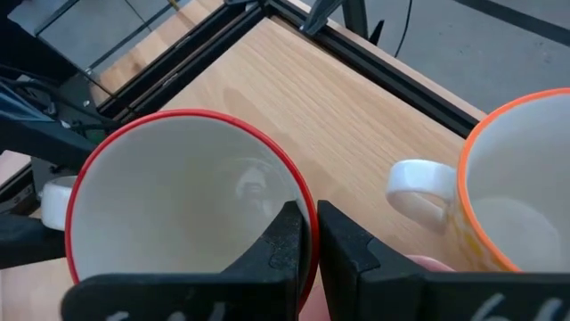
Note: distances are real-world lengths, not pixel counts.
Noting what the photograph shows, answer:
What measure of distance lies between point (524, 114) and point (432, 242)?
111 mm

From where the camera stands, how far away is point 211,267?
0.128 m

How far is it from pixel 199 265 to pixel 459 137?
8.24 inches

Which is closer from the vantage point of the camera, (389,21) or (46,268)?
(46,268)

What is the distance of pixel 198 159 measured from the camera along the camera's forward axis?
0.387 feet

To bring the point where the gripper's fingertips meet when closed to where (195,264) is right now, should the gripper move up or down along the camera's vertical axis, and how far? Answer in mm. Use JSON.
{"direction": "down", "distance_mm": 27}

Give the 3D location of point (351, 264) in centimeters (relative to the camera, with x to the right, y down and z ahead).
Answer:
(1.5, 2.3, 6.5)

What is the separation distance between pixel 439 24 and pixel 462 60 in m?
0.241

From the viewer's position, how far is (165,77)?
43.1cm

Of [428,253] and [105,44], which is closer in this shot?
[428,253]

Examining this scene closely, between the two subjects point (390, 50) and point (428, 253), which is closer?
point (428, 253)

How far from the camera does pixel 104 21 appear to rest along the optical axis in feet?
7.058

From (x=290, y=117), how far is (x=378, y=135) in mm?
85

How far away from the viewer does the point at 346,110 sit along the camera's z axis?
268mm

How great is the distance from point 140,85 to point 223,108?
0.674ft

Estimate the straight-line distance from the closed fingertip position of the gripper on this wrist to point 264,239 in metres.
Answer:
0.039

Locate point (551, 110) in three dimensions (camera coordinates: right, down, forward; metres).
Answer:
(0.111, -0.022, 0.118)

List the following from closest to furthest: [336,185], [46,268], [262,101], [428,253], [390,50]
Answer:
[428,253], [336,185], [262,101], [46,268], [390,50]

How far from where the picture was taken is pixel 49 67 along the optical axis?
2.044ft

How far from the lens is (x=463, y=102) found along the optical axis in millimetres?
260

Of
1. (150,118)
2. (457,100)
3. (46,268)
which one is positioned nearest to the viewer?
(150,118)

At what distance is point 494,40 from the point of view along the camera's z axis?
1.222 metres

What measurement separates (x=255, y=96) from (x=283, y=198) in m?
0.211

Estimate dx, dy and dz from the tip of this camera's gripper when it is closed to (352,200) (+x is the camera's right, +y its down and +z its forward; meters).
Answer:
(0.044, 0.012, 0.122)

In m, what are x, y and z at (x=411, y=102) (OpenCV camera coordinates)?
(0.119, -0.055, 0.269)

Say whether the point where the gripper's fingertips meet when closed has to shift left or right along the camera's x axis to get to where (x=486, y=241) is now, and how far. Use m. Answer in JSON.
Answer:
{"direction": "right", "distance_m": 0.062}

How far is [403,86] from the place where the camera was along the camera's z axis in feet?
0.922
